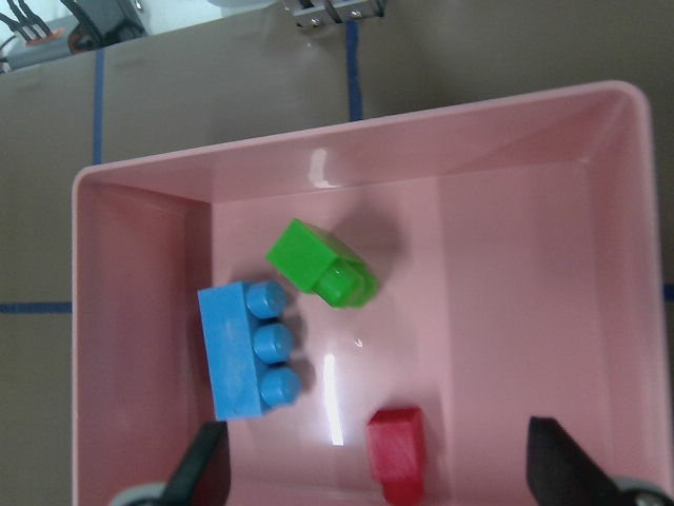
Question: Need to know how much deeper the spot at pixel 295,460 is than the spot at pixel 411,488.
Answer: around 55 millimetres

Question: Give the depth of the spot at pixel 195,279 relative to the camera.
Answer: around 396 millimetres

Question: Need the closer of the spot at pixel 172,339 and the spot at pixel 597,232 to the camera.
Answer: the spot at pixel 597,232

Question: Depth estimate for the spot at pixel 275,117, please.
Answer: around 382 millimetres

Question: the depth at the spot at pixel 506,315?
Answer: around 315 millimetres

